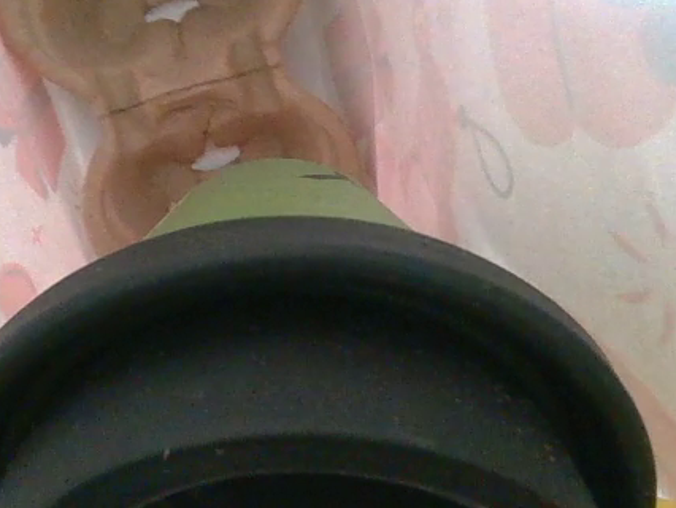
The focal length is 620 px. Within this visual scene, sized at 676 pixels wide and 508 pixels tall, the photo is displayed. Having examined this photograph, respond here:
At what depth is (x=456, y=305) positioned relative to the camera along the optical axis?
2.43 inches

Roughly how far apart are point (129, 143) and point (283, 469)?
0.605 ft

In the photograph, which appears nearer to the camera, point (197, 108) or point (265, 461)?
point (265, 461)

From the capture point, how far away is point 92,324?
58mm

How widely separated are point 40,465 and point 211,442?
1.9 cm

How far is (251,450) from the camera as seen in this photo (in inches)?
1.90

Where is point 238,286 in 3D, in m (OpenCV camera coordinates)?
(-0.010, 0.003, 0.059)

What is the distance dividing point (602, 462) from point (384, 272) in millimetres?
35

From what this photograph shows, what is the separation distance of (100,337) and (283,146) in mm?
171

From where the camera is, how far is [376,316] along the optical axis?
0.062m

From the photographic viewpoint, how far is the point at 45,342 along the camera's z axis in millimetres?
58

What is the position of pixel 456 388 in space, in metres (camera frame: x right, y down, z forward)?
(0.011, 0.012, 0.058)

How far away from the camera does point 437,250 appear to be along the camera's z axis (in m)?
0.063

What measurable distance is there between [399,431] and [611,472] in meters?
0.035

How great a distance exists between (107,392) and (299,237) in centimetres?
2.3

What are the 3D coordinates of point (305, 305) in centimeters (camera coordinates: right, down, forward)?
(-0.3, 0.5, 6.1)

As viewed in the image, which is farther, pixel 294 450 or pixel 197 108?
pixel 197 108

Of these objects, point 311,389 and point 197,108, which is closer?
point 311,389

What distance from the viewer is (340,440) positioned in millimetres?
48

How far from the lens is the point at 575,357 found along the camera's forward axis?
0.064m

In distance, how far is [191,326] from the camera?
0.195 ft
